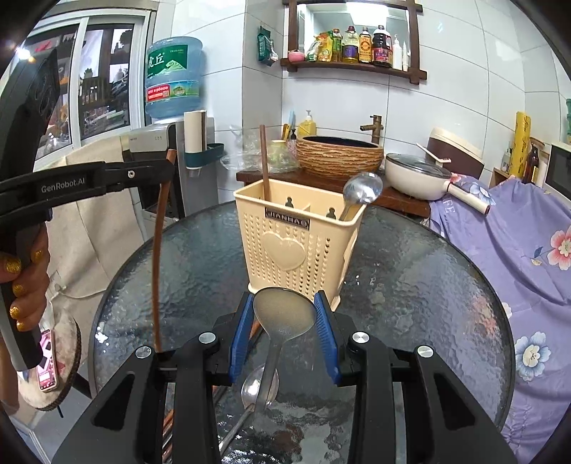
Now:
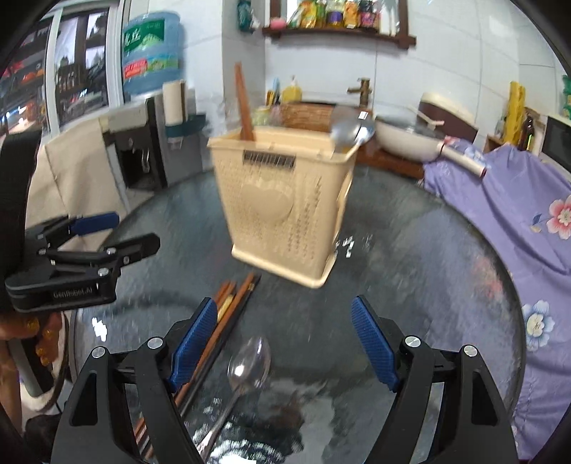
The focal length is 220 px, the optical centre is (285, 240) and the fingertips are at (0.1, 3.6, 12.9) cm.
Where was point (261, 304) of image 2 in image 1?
[273, 336]
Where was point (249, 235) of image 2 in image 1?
[265, 277]
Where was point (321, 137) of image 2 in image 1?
[333, 192]
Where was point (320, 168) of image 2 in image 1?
[330, 229]
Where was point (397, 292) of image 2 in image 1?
[394, 329]
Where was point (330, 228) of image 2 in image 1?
[336, 278]
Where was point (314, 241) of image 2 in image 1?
[322, 288]
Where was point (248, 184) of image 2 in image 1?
[267, 235]
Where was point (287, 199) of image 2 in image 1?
[300, 252]
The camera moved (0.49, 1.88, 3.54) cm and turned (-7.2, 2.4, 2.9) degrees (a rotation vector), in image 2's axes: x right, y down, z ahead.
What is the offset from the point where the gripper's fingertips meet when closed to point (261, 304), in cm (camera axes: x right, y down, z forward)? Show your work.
Same point in image 1: (273, 336)
Lens distortion: small
Without the rotation = (273, 336) rotated by (7.2, -2.4, -2.9) degrees = (268, 306)
Parallax in x = 268 - 261 = 7 px, too small to triangulate
Depth by eye ~ 23.4 cm
Right of the camera ~ -2.6 cm
Down from the camera ~ 7.0 cm
Offset = (right, down, depth) - fingertips = (-2.6, 7.0, 23.4) - (0.1, 3.6, 12.9) = (-2.7, 3.4, 10.5) cm
Between the fingers? no
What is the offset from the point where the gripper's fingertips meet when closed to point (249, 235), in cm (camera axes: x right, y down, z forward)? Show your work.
Same point in image 1: (265, 277)
Lens distortion: small
Without the rotation = (265, 277) rotated by (7.2, -2.4, -2.9) degrees = (257, 250)
Parallax in y = 250 - 235 = 15 px
Pixels from centre = 250 - 240 = 10 px
Depth = (focal length * move down - pixels from centre * move ahead) / parallax = (220 * 1.88 - 10 * 3.54) / 15 = (413.6 - 35.4) / 15 = 378.2 / 15 = 25.2 cm
Right of the camera = (x - centre x) * depth / focal length = (249 - 285) * 25.2 / 220 = -4.1 cm
Down from the camera = (y - centre y) * depth / focal length = (235 - 240) * 25.2 / 220 = -0.6 cm
Offset = (right, down, depth) - fingertips = (-4.1, -0.6, 25.2) - (0.1, 3.6, 12.9) = (-4.2, -4.2, 12.3) cm
Between the fingers? no
